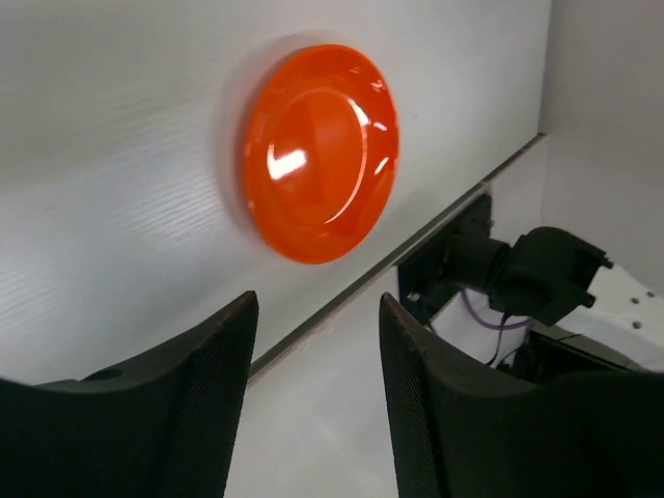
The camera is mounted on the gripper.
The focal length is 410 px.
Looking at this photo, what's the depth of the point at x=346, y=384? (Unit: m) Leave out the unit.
0.400
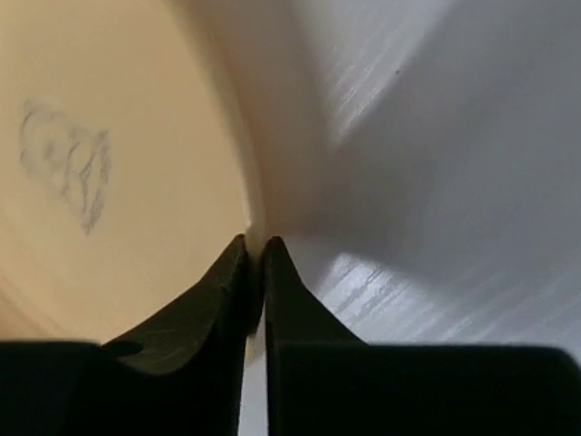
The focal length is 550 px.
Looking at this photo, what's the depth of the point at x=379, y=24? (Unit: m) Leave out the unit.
0.122
